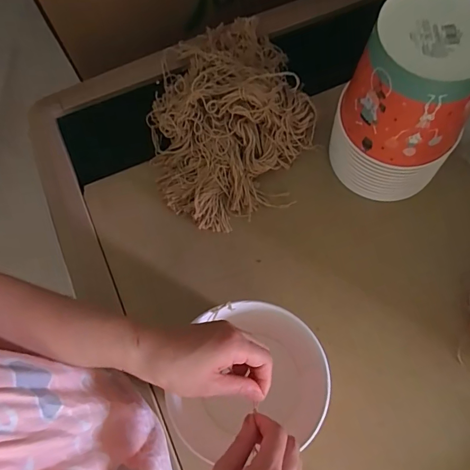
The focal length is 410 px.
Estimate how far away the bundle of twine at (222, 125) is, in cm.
60.7
